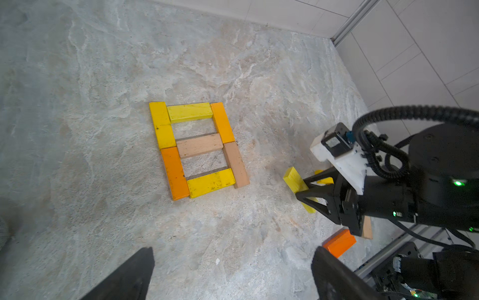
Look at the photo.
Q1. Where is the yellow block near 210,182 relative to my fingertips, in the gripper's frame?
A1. left 4.0 cm, down 8.9 cm, forward 18.9 cm

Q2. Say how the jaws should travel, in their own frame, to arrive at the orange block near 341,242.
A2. right 24.1 cm, down 23.3 cm, forward 18.6 cm

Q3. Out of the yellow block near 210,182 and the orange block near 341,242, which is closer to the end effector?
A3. the yellow block

